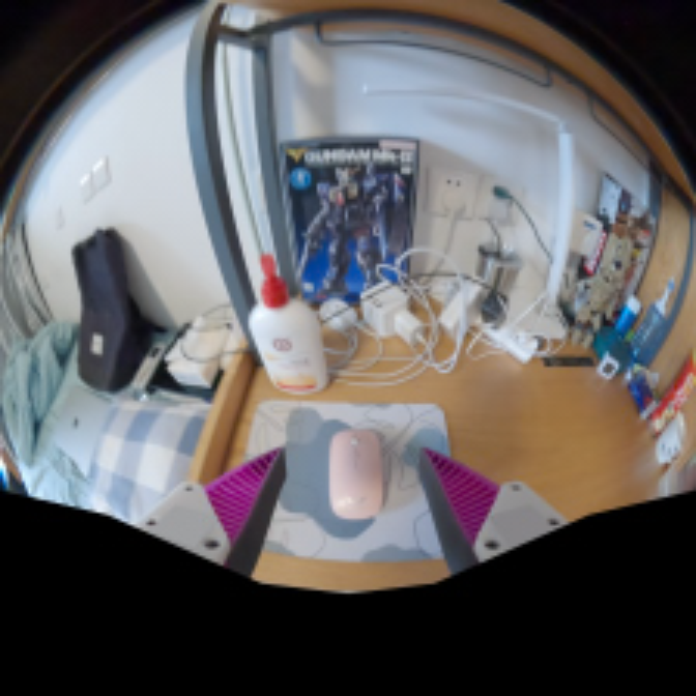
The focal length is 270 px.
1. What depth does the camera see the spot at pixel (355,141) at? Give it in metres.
0.289 metres.
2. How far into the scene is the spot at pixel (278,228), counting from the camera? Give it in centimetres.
43.1 centimetres.
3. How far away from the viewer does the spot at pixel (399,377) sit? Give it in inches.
15.8 inches.
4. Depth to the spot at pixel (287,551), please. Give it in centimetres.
24.0 centimetres.
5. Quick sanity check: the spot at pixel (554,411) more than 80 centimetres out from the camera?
No.
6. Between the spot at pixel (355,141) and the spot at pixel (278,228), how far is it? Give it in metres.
0.206 metres.
